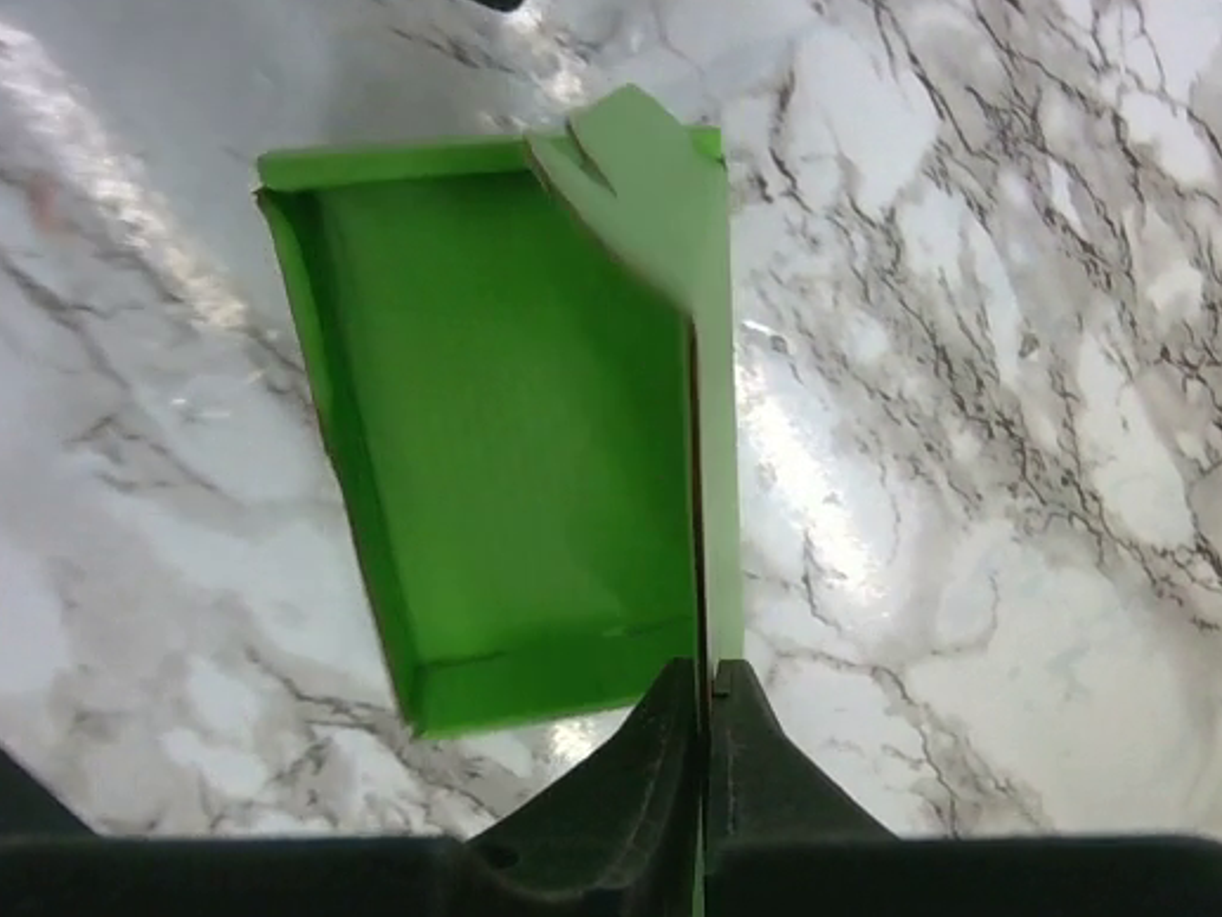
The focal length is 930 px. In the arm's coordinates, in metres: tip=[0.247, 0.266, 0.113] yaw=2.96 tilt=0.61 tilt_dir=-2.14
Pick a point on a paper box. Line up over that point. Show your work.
Paper box: pixel (492, 419)
Going straight down, the gripper lands at: (628, 526)
Offset right in the image ≈ -0.030 m
Offset up in the image ≈ 0.031 m
Image right, in the arm's axes = (cos(yaw), sin(yaw)) = (cos(2.96), sin(2.96)) = (-0.984, 0.181)
Image up, in the arm's axes = (-sin(yaw), cos(yaw)) = (-0.181, -0.984)
Move = offset right × image right + offset up × image up = -0.030 × (-0.984, 0.181) + 0.031 × (-0.181, -0.984) = (0.024, -0.036) m
Target = tip + move = (0.247, 0.266) + (0.024, -0.036) = (0.271, 0.230) m
Length of the move = √(0.024² + (-0.036)²) = 0.043 m
Lined up before moving (within 0.02 m)? 0.043 ≥ 0.02, so no
